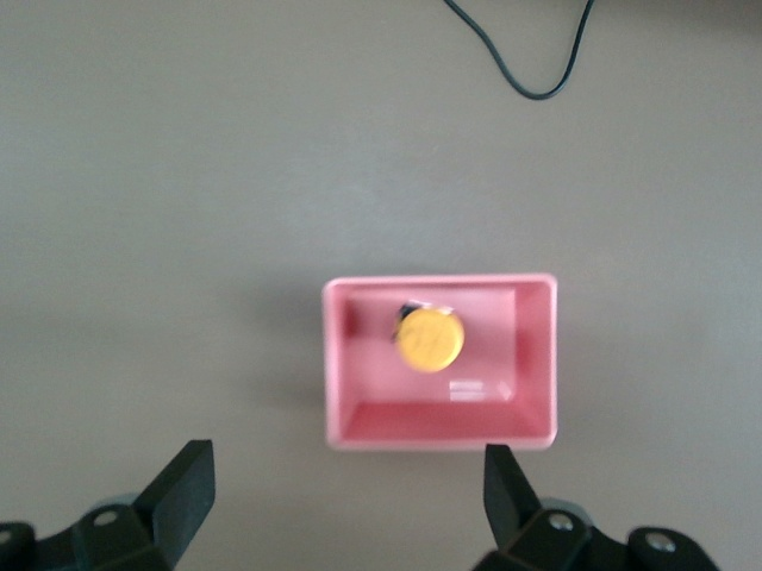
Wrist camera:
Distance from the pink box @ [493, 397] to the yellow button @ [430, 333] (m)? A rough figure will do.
It's about 0.12 m.

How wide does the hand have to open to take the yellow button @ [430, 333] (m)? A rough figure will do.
It's about 0.04 m across.

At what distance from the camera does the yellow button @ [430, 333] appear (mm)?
279 mm.

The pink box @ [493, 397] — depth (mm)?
Around 361 mm.

